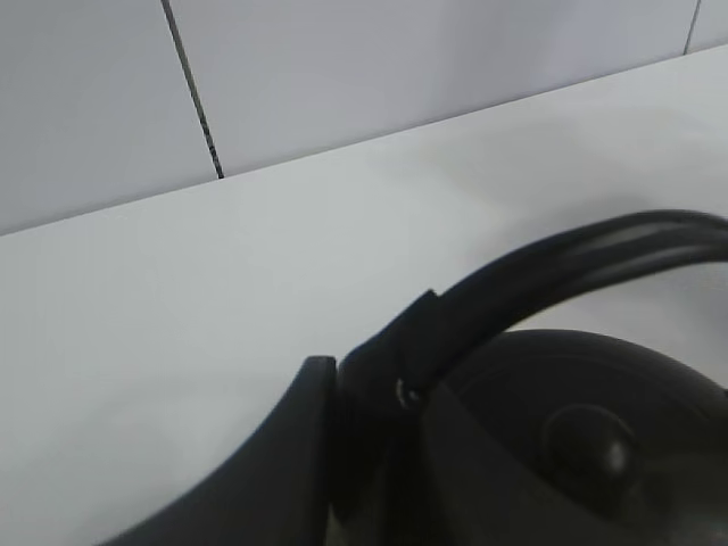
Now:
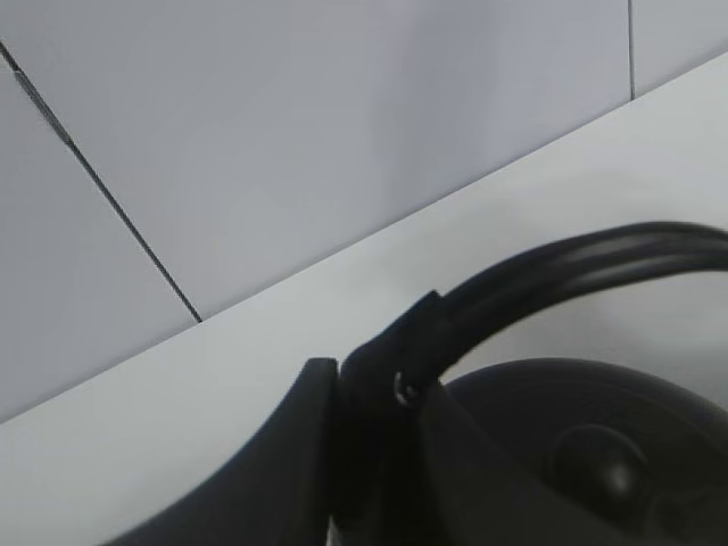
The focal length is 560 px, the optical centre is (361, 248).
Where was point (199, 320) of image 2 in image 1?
[221, 175]
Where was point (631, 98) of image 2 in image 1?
[685, 52]
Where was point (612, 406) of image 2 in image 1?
moved
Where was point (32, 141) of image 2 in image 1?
out of view
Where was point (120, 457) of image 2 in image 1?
[132, 286]
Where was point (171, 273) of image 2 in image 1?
[206, 115]
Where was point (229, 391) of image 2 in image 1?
[256, 244]
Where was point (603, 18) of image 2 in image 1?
out of view
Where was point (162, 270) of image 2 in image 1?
[197, 109]
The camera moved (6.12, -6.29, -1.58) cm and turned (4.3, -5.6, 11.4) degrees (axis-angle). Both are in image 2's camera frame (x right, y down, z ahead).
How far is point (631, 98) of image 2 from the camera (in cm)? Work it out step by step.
In image 1: (685, 52)
Lens distortion: small
Corrected for the turn = (685, 52) rotated by (-4.3, 5.6, -11.4) degrees = (708, 21)
Disparity in x = 708 - 631 = 77 px
Pixels from centre = 708 - 361 = 347 px
Depth = (focal length · move right - pixels from centre · move ahead) / disparity = (560 · 6.12 - 347 · (-1.58)) / 77 = (3427.2 - (-548.26)) / 77 = 3975.46 / 77 = 51.6 cm
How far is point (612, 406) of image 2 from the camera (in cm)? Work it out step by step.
In image 1: it moved, so can't triangulate
Estimated depth ≈ 14.5 cm
